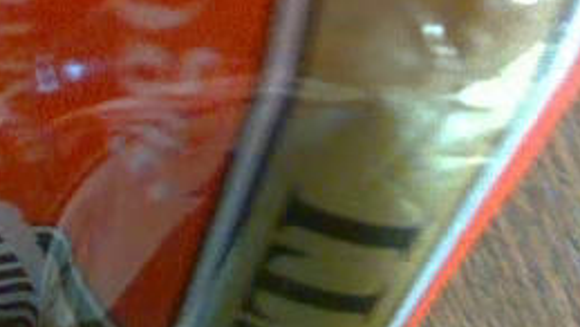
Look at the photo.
depth from camera for point x=556, y=204
(Unit: m)
0.099

Work out how far point x=386, y=7 is from the camera's viewpoint. (Unit: m)
0.071

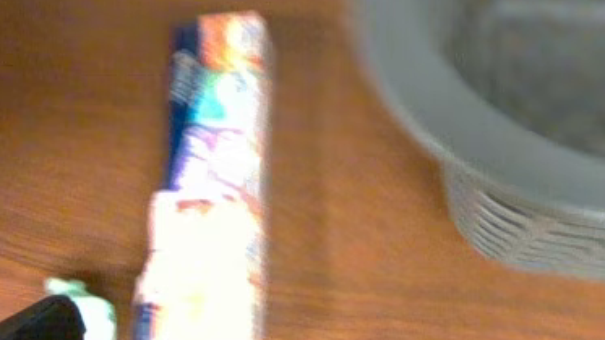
depth from camera for point x=351, y=221
(Unit: m)
0.409

Work out how far point x=132, y=258 is from the camera's viewpoint. (Unit: m)
0.433

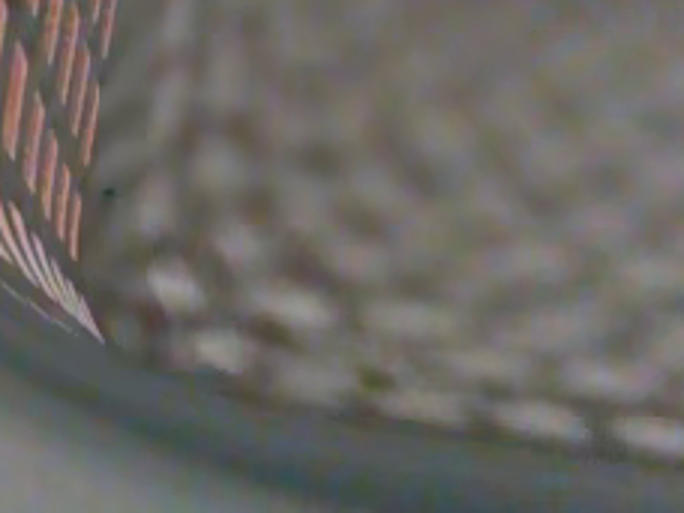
depth from camera for point x=241, y=196
(Unit: m)
0.308

Work out how far point x=607, y=118 is from the camera's viewpoint. (Unit: m)
0.345

